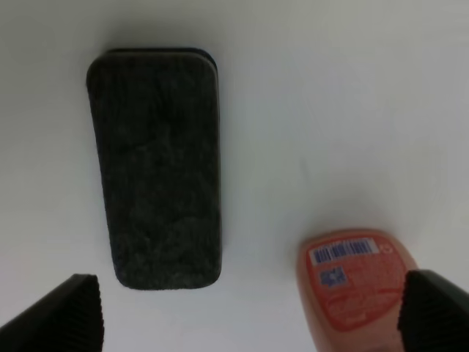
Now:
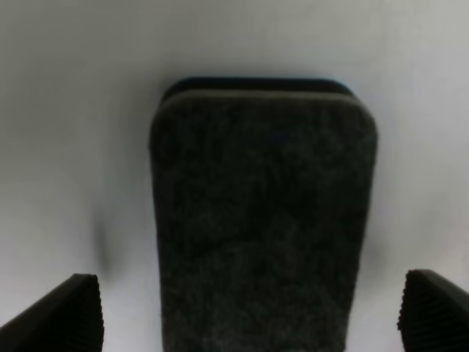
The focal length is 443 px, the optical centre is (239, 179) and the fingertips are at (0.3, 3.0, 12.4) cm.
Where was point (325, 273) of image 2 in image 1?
[198, 163]
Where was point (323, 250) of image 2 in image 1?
[195, 148]
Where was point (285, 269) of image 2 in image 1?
[174, 160]
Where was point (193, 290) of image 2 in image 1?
[120, 176]
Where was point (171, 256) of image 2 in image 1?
[105, 152]
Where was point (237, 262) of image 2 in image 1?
[146, 158]
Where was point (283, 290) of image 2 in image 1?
[174, 175]
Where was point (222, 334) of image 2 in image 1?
[142, 207]
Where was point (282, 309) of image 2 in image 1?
[176, 189]
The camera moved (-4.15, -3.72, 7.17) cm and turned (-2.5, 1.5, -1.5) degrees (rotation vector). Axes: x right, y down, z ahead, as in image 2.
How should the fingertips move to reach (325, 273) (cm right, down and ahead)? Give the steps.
In image 1: (198, 163)
Lens distortion: small
With the camera's turn undone = (198, 163) rotated by (2.5, -1.5, 1.5) degrees = (187, 142)
Shift in x = 187 - 325 = -138 px
Pixels from centre = 187 - 239 = -52 px
Depth = (focal length * move right - pixels from centre * move ahead) / shift = (443 * (-4.15) - (-52) * 7.17) / (-138) = (-1838.45 - (-372.84)) / (-138) = -1465.61 / (-138) = 10.6 cm
Right of the camera = (x - centre x) * depth / focal length = (325 - 239) * 10.6 / 443 = 2.1 cm
Down from the camera = (y - centre y) * depth / focal length = (273 - 179) * 10.6 / 443 = 2.2 cm
From the fingertips = (right, down, depth) - fingertips = (2.1, 2.2, 10.6) - (0.3, 3.0, 12.4) = (1.8, -0.8, -1.8) cm
Would the fingertips close on that exact spot? maybe
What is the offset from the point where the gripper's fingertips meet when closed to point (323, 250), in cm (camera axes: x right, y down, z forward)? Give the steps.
In image 1: (195, 148)
Lens distortion: small
With the camera's turn undone = (195, 148) rotated by (2.5, -1.5, 1.5) degrees = (184, 127)
Shift in x = 184 - 323 = -139 px
Pixels from centre = 184 - 239 = -55 px
Depth = (focal length * move right - pixels from centre * move ahead) / shift = (443 * (-4.15) - (-55) * 7.17) / (-139) = (-1838.45 - (-394.35)) / (-139) = -1444.1 / (-139) = 10.4 cm
Right of the camera = (x - centre x) * depth / focal length = (323 - 239) * 10.4 / 443 = 2.0 cm
Down from the camera = (y - centre y) * depth / focal length = (250 - 179) * 10.4 / 443 = 1.7 cm
From the fingertips = (right, down, depth) - fingertips = (2.0, 1.7, 10.4) - (0.3, 3.0, 12.4) = (1.7, -1.3, -2.0) cm
Would the fingertips close on that exact spot? no
